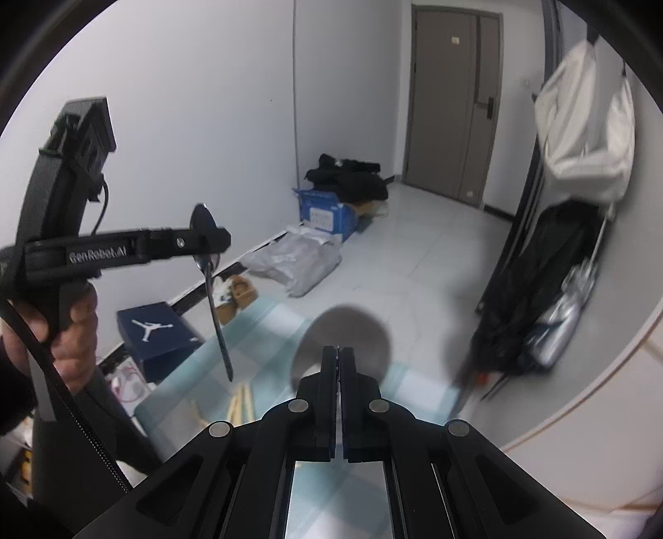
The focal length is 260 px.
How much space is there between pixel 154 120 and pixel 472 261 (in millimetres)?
1759

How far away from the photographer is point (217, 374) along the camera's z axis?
0.401 meters

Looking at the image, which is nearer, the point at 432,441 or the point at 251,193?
the point at 432,441

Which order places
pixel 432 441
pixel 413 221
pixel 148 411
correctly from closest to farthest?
pixel 432 441
pixel 148 411
pixel 413 221

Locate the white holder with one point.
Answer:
(339, 421)

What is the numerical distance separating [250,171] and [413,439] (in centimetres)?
125.9

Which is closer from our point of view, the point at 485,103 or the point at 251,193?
the point at 251,193

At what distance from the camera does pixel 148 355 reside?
0.632 m

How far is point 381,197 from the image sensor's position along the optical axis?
5.116ft

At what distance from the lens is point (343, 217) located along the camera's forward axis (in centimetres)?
141.3

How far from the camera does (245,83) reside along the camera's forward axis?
0.802m

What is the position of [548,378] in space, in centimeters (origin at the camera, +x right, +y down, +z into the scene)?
(39.6, 17.0, 33.7)

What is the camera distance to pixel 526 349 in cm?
37.2

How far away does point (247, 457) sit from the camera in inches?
2.41

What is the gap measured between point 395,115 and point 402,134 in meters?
0.202

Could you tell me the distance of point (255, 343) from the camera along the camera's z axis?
0.456 meters

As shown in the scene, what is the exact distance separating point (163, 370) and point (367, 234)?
53.60 inches

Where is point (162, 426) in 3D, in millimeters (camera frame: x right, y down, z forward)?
(-299, 234, 310)
